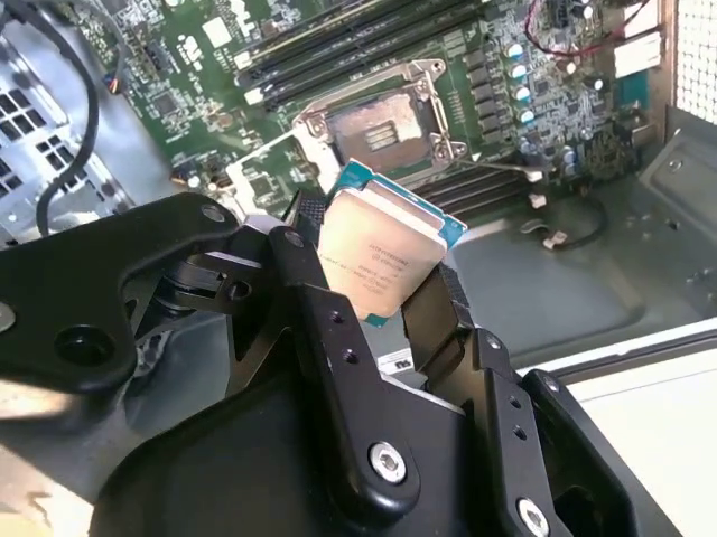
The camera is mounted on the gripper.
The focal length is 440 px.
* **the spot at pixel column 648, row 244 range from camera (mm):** 255
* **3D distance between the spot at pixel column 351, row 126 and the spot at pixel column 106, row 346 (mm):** 249
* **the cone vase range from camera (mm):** cone vase not found
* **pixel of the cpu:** column 381, row 252
